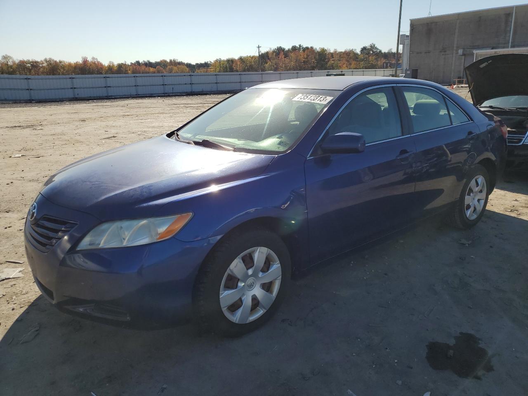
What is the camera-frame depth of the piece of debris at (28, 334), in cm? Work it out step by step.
Opposite edges: (20, 343), (39, 326)
Real size across the line of sight ≈ 18.5 cm
Size in pixels = √((39 - 20)² + (343 - 326)²) = 25 px
Focal length ≈ 410 px
Distance = focal length · real size / size in pixels = 410 · 18.5 / 25 = 303.4 cm
